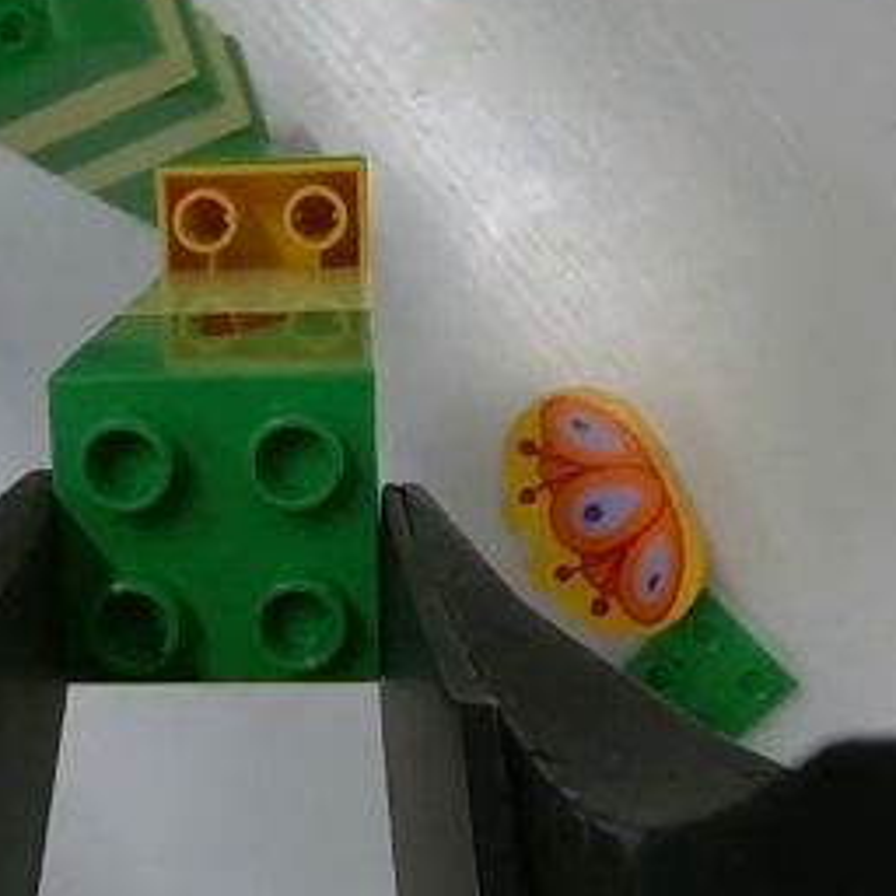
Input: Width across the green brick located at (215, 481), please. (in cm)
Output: Approx. 3.0 cm.
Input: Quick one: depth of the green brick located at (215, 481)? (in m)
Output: Approx. 0.130 m.
